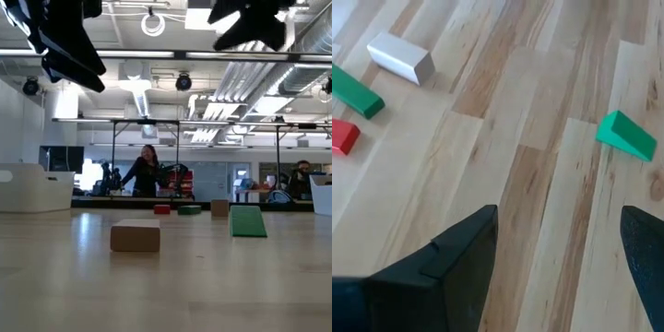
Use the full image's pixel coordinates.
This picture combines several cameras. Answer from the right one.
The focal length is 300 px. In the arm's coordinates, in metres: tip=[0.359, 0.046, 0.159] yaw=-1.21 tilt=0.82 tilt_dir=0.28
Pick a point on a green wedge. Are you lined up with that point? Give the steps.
Green wedge: at (626, 136)
Going straight down, the gripper lands at: (533, 278)
Offset right in the picture ≈ 0.096 m
Offset up in the picture ≈ 0.140 m
Picture right, in the arm's axes = (cos(yaw), sin(yaw)) = (cos(-1.21), sin(-1.21)) = (0.353, -0.936)
Picture up, in the arm's axes = (-sin(yaw), cos(yaw)) = (0.936, 0.353)
Move = offset right × picture right + offset up × picture up = 0.096 × (0.353, -0.936) + 0.140 × (0.936, 0.353) = (0.165, -0.040) m
Goal = tip + move = (0.359, 0.046) + (0.165, -0.040) = (0.524, 0.006) m
Length of the move = √(0.165² + (-0.040)²) = 0.170 m
Lined up (within 0.02 m)? 0.170 ≥ 0.02, so no
